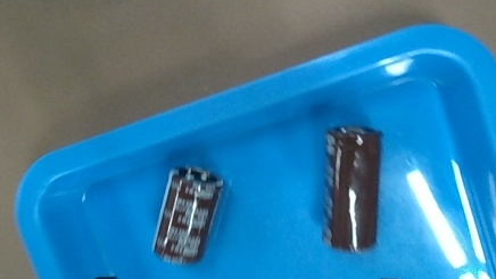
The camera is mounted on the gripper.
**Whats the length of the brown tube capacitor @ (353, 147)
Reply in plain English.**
Probably 65 millimeters.

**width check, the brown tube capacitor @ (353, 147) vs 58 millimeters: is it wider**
Nope

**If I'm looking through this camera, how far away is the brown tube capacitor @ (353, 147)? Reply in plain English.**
223 millimeters, roughly.

